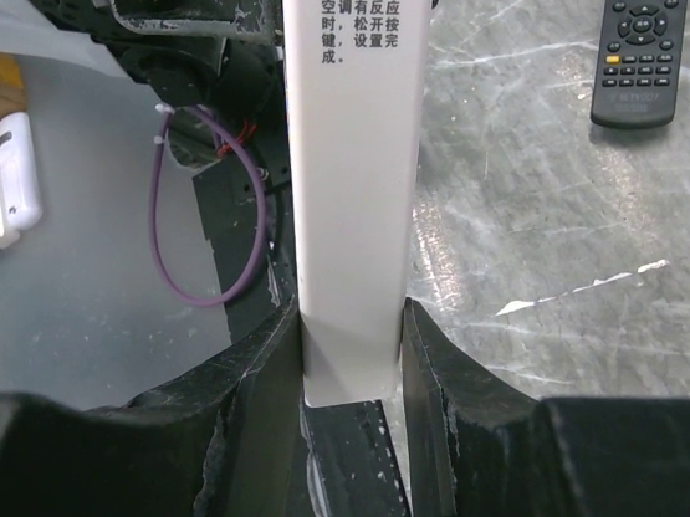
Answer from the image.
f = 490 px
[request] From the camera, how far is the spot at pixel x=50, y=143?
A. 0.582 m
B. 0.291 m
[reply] A
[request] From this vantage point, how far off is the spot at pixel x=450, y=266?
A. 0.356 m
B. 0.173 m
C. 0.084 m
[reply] A
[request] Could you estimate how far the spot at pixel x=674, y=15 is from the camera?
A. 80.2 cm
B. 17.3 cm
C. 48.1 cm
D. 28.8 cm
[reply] D
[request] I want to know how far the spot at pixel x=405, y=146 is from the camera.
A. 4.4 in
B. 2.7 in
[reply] A
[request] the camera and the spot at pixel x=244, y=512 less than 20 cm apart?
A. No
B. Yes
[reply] B
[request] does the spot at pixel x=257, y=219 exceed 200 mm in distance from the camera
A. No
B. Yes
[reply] B
